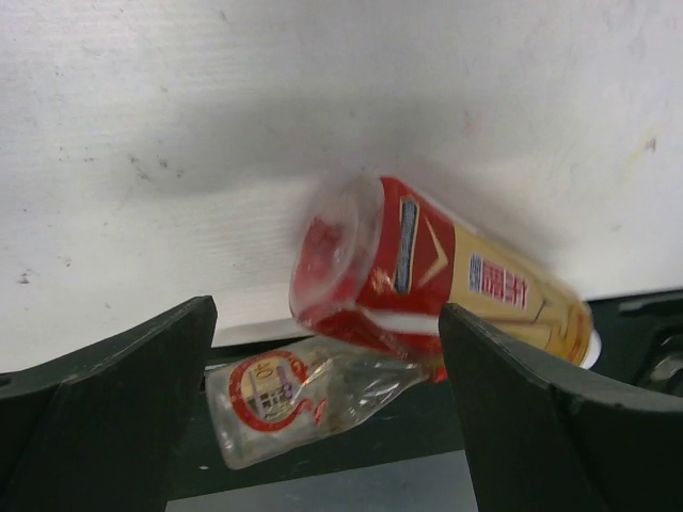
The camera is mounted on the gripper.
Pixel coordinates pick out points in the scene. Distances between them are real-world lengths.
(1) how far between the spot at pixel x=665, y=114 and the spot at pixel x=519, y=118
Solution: about 76 millimeters
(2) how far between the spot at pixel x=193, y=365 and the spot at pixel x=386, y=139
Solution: about 124 millimeters
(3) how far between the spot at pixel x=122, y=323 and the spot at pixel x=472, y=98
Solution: about 212 millimeters
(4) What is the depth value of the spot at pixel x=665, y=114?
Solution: about 200 millimeters
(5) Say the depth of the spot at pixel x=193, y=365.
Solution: about 132 millimeters
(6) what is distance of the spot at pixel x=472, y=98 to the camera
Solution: about 182 millimeters
